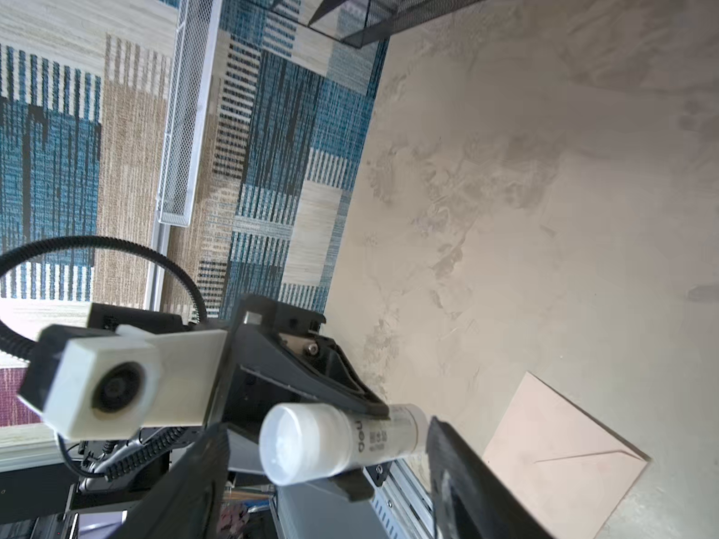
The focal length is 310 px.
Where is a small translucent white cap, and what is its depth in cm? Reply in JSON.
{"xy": [304, 445], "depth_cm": 11.0}
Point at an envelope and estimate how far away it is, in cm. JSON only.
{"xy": [568, 470], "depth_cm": 31.0}
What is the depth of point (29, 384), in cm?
12.1
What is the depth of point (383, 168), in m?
0.628
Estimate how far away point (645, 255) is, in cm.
27.6
